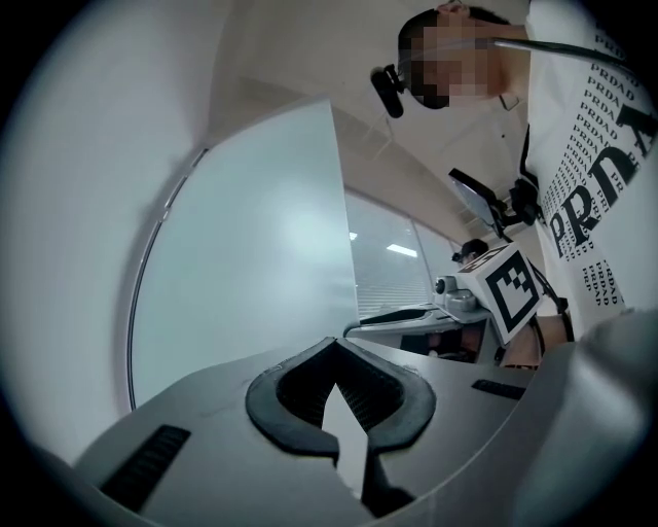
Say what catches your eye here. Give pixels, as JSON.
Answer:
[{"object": "door panel", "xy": [247, 257]}]

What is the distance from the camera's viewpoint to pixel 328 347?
0.294 feet
